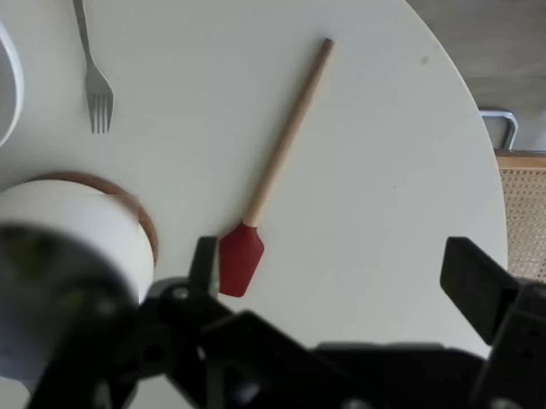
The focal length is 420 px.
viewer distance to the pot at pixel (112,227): 393 millimeters.
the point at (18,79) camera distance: 353 millimeters.
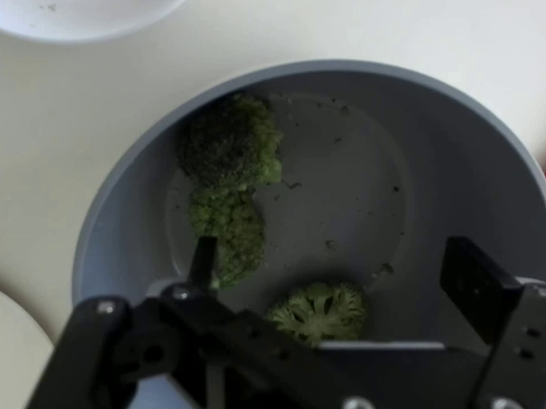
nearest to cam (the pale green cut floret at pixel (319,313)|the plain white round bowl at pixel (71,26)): The plain white round bowl.
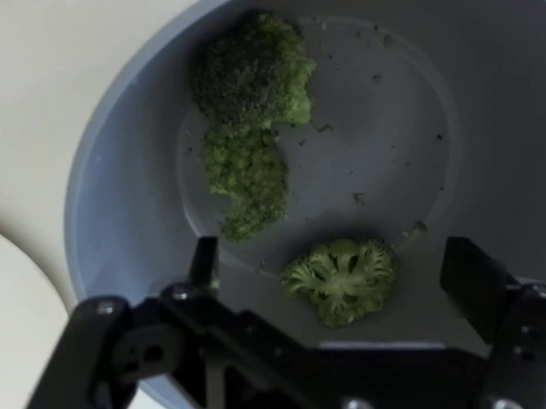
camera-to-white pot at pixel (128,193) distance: 188 millimeters.
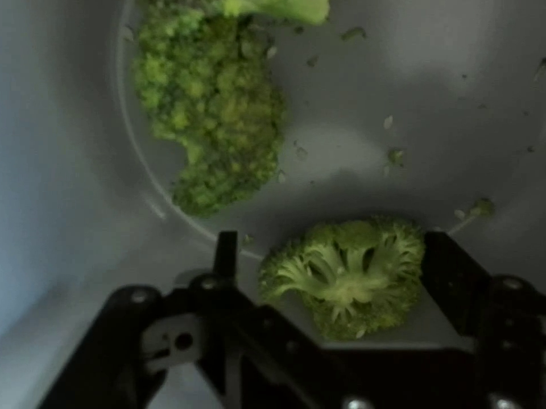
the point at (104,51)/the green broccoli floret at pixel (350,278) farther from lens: The green broccoli floret at pixel (350,278).
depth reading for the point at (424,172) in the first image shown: 492 millimeters.
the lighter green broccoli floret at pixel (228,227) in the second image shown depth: 231 millimeters.
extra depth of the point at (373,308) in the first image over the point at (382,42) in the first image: 168 millimeters.
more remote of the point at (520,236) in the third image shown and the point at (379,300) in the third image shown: The point at (379,300) in the third image shown.
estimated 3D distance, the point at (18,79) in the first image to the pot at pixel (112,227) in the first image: 152 millimeters.
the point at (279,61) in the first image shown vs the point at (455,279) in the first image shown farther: The point at (279,61) in the first image shown.
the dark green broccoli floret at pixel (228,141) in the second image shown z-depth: 206 millimeters.
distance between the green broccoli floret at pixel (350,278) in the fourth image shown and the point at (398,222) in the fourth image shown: 31 millimeters.
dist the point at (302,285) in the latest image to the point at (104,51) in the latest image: 116 millimeters.
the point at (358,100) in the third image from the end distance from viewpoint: 247 millimeters.
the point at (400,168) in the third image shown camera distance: 250 millimeters.
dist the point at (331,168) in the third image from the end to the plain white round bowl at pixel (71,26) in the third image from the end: 164 millimeters.
